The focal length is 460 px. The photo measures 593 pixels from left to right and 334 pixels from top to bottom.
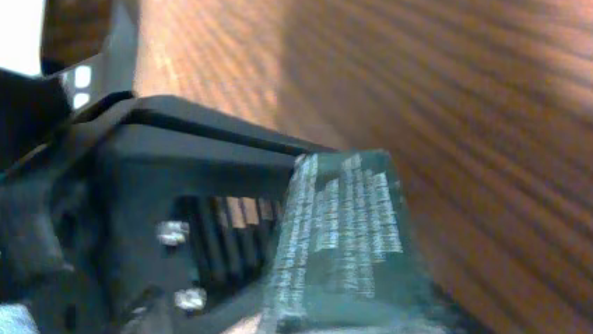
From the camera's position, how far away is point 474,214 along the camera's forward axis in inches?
4.49

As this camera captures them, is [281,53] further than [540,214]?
Yes

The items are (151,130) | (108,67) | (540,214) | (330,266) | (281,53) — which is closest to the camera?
(330,266)

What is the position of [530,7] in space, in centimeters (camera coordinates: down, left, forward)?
(-3.5, -5.1, 9.9)

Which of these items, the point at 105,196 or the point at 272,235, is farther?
the point at 272,235

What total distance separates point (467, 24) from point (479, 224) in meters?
0.049

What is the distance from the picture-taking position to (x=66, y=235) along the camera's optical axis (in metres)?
0.097

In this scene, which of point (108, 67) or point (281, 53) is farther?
point (108, 67)

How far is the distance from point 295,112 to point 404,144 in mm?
63

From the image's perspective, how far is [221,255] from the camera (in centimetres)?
12.3

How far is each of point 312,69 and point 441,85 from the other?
0.064 meters

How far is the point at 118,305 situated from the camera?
0.377 ft

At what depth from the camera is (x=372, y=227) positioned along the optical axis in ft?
0.288

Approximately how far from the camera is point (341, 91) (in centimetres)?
15.9

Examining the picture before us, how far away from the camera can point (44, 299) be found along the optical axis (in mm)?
95

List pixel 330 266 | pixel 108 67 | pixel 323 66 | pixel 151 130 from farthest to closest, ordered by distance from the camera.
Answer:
pixel 108 67
pixel 323 66
pixel 151 130
pixel 330 266

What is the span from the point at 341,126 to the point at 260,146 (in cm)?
4.5

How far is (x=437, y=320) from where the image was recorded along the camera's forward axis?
0.221 feet

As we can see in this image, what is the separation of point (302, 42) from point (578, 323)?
13.0 cm

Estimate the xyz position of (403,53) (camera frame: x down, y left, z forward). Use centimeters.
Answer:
(-3.3, -3.1, 13.3)

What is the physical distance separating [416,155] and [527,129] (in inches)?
1.33

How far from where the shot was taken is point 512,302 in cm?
10.6

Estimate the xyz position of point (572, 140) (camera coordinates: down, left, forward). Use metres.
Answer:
(-0.005, -0.055, 0.093)
